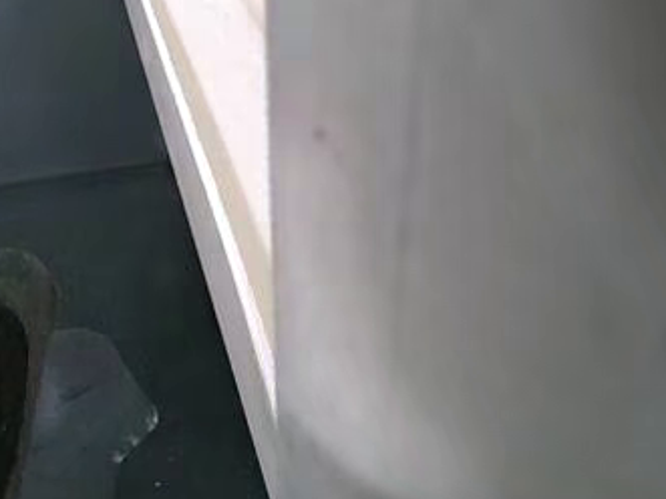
spatial distance the leg @ (572, 149) to the spot at (516, 113) (centimetres): 2.0
which nearer the spot at (29, 151) vs the leg @ (572, 149): leg @ (572, 149)
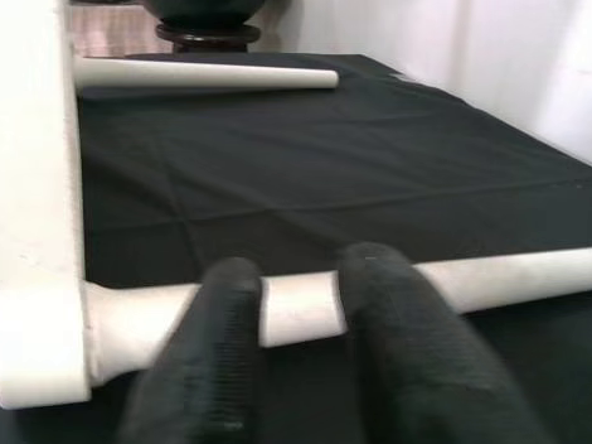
spatial distance the leg @ (515, 275) to the spot at (354, 129) (centimetres): 37.3
which nearer the leg @ (515, 275) vs the spot at (163, 188): leg @ (515, 275)
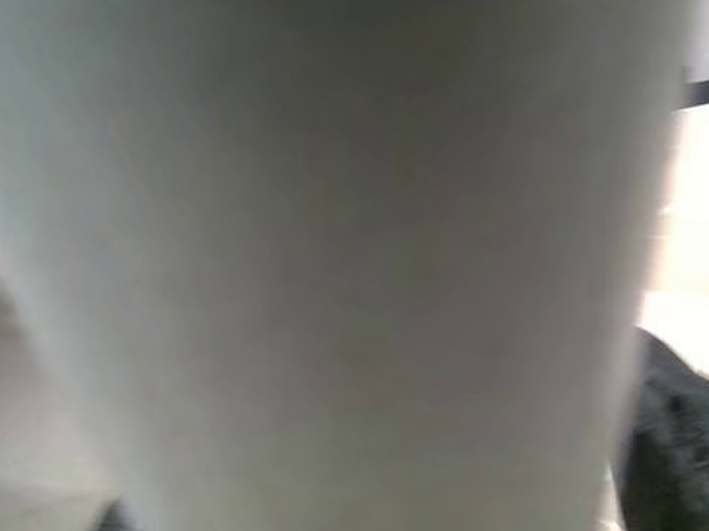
spatial distance the spot at (641, 167) to the pale leg @ (321, 278) (centimetres): 2.5
